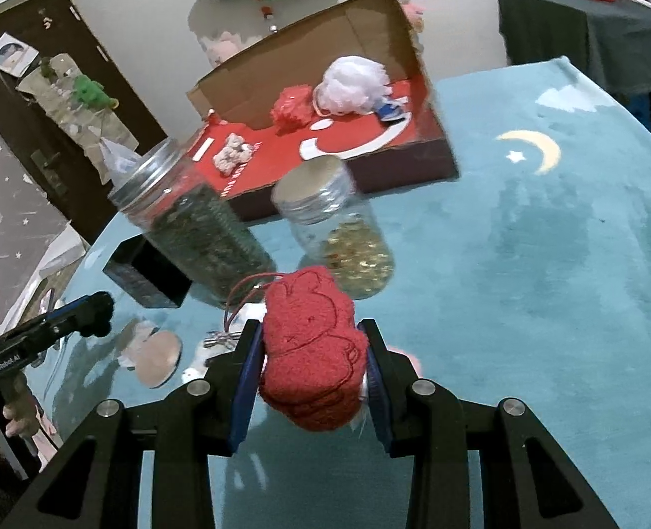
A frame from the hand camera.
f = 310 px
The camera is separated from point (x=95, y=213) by 111.4 cm.
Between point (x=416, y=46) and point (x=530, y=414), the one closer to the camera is point (x=530, y=414).
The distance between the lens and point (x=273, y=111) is 38.1 cm.
